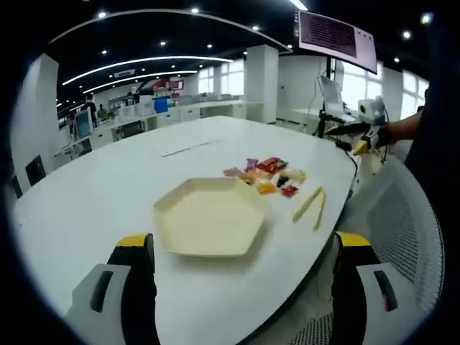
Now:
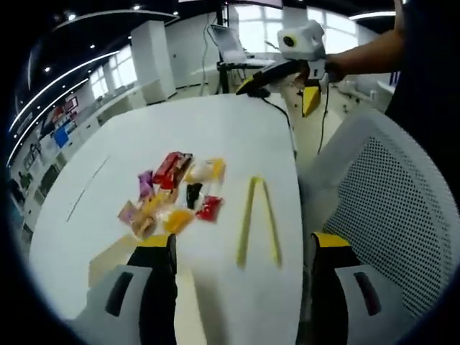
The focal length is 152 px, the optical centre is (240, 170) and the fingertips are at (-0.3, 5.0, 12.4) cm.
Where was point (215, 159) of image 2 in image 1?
[302, 171]
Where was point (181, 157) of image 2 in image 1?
[280, 161]
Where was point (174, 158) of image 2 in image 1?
[275, 160]
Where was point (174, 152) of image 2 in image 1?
[276, 157]
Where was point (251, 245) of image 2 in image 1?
[304, 216]
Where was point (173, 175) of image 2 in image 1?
[273, 167]
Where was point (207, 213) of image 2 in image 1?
[287, 192]
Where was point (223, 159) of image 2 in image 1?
[306, 173]
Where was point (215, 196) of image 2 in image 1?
[295, 187]
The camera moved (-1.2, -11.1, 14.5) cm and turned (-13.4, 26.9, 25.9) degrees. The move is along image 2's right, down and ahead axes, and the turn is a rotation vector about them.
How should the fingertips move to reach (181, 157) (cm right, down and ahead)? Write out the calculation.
Same point in image 1: (280, 161)
Lens distortion: small
With the camera's turn undone = (280, 161) rotated by (13.4, -26.9, -25.9) degrees = (193, 124)
Shift in y = 124 - 157 = -33 px
Pixels from centre = 124 - 170 = -46 px
Depth = (focal length * move down - pixels from centre * move ahead) / shift = (152 * (-11.1) - (-46) * 14.5) / (-33) = (-1687.2 - (-667)) / (-33) = -1020.2 / (-33) = 30.9 cm
Right of the camera ~ -12.6 cm
Down from the camera ~ -3.0 cm
From the fingertips = (right, down, depth) - fingertips = (-12.6, -3.0, 30.9) - (-0.3, 5.0, 12.4) = (-12.3, -8.0, 18.5) cm
Is that point where the fingertips would close? no
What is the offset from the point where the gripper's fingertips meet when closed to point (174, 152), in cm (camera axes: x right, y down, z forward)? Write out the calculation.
Same point in image 1: (276, 157)
Lens distortion: small
With the camera's turn undone = (276, 157) rotated by (13.4, -26.9, -25.9) degrees = (187, 121)
Shift in y = 121 - 152 = -31 px
Pixels from centre = 121 - 170 = -49 px
Depth = (focal length * move down - pixels from centre * move ahead) / shift = (152 * (-11.1) - (-49) * 14.5) / (-31) = (-1687.2 - (-710.5)) / (-31) = -976.7 / (-31) = 31.5 cm
Right of the camera ~ -14.7 cm
Down from the camera ~ -4.2 cm
From the fingertips = (right, down, depth) - fingertips = (-14.7, -4.2, 31.5) - (-0.3, 5.0, 12.4) = (-14.4, -9.2, 19.1) cm
Is that point where the fingertips would close? no
